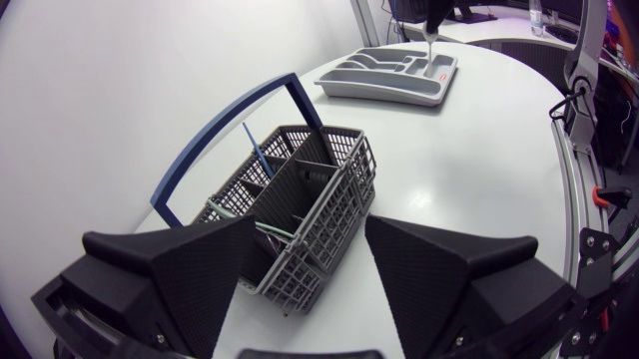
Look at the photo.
The camera sees the point at <167, 331> at a depth of 37 mm.
Taking depth into account, the point at <408, 212> and the point at <449, 62> are 529 mm apart.
The distance between the lens and the point at <459, 105> is 414 mm.
Of the point at <394, 18> and the point at <368, 113>, the one farther from the camera is the point at <394, 18>.
